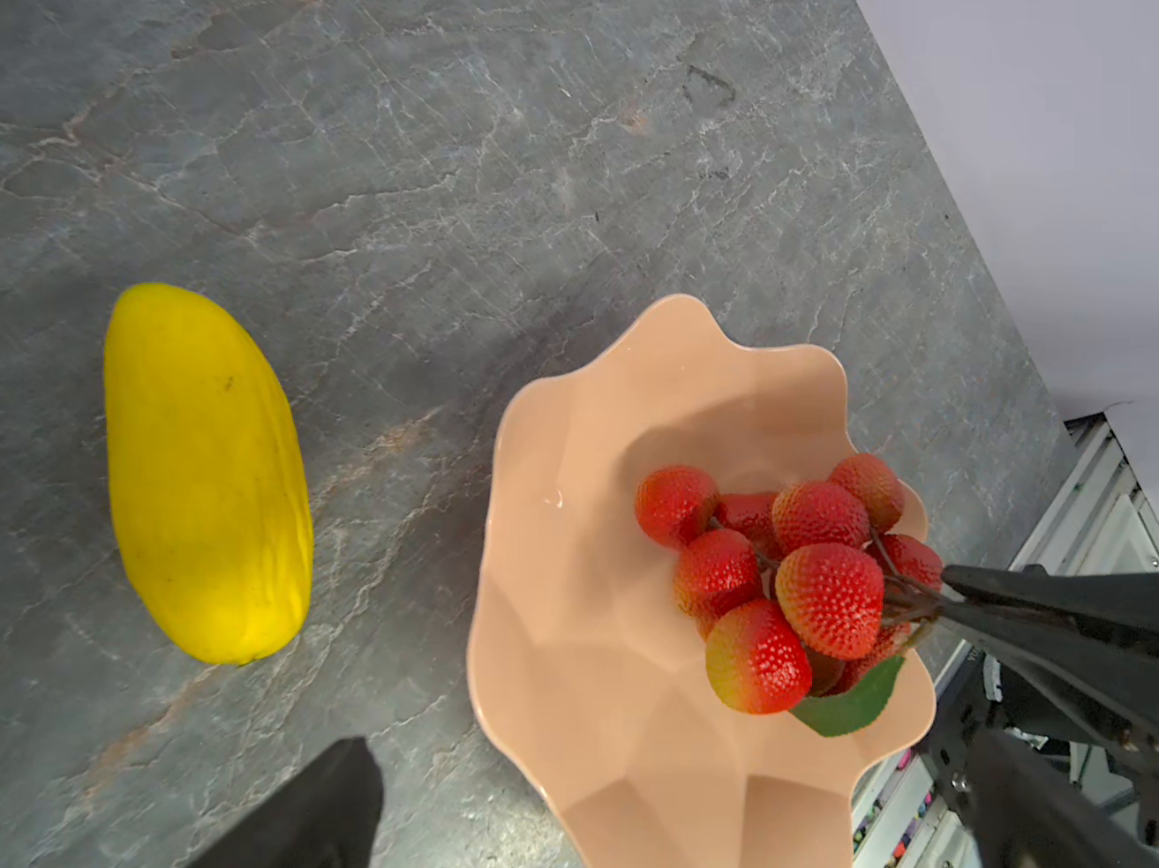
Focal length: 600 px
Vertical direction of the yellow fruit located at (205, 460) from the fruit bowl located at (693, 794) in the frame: up
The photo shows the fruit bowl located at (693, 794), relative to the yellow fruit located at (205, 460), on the right.
